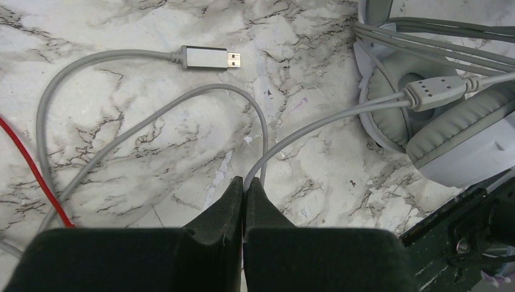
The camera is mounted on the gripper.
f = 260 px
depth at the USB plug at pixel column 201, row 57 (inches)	8.0
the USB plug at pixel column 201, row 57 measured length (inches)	1.9
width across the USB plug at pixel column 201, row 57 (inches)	0.7
